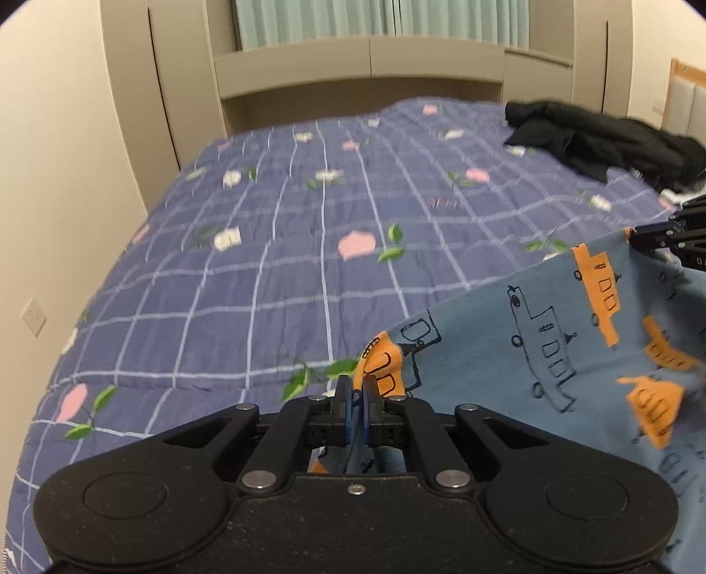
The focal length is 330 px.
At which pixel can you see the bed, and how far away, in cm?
(308, 212), 43.0 cm

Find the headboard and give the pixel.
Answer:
(682, 101)

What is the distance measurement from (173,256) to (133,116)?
53.90 inches

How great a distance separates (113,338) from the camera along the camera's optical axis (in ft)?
0.888

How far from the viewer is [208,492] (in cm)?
5.2

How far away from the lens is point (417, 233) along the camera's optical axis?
1.225ft

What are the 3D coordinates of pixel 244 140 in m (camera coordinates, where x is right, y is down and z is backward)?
(-0.317, -0.460, -0.802)

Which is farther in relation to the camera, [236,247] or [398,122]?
[398,122]

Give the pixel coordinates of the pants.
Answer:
(551, 318)

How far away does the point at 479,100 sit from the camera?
137.3cm

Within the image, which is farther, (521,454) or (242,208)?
(242,208)

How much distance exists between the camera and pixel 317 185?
496mm

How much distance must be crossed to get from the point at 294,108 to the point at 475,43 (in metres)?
0.940

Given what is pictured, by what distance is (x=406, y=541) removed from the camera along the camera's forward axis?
0.044 meters

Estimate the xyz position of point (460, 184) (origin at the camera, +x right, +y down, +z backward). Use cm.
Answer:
(16.4, -19.2, -48.3)

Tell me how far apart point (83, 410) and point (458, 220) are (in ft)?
1.511

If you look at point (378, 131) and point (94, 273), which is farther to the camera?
point (94, 273)

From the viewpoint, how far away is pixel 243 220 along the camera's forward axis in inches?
16.97

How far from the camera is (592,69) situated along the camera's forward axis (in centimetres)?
113.2
